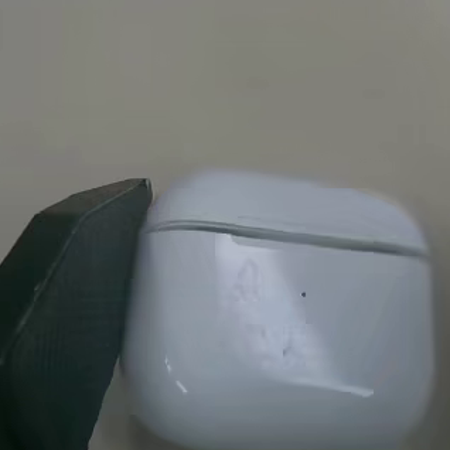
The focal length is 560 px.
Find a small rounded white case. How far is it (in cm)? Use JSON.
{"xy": [285, 314], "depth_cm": 7.9}
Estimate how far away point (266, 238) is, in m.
0.083
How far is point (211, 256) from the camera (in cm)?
8.2
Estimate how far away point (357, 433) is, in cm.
7.8
